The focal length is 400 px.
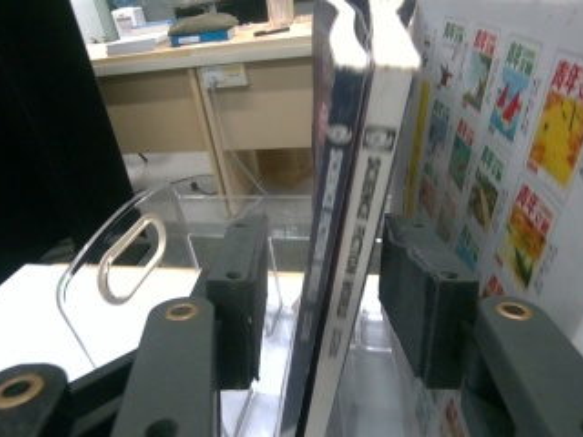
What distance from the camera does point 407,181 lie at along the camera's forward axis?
0.260 m

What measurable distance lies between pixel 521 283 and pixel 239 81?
1497 mm

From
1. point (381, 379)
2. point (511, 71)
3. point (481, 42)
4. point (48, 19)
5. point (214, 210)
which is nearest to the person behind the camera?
point (511, 71)

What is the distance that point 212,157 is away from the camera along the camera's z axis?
169.2 cm

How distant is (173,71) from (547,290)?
162.4 centimetres

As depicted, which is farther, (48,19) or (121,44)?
(121,44)

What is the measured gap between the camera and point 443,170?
0.633 ft

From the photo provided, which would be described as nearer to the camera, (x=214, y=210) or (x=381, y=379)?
(x=381, y=379)

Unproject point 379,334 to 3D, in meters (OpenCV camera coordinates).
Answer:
(0.076, 0.100, 0.342)

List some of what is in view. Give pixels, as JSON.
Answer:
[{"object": "upright book", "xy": [341, 182]}]

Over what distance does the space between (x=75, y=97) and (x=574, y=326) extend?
4.577ft

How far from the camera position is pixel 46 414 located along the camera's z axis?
0.048m

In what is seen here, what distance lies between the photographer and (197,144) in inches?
66.82

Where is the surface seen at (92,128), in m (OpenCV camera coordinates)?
(-0.641, -0.290, 1.265)

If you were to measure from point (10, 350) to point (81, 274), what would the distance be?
0.116m

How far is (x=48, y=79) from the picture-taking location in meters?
1.190

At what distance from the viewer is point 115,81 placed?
160.2 centimetres

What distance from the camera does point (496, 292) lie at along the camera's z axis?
131 mm
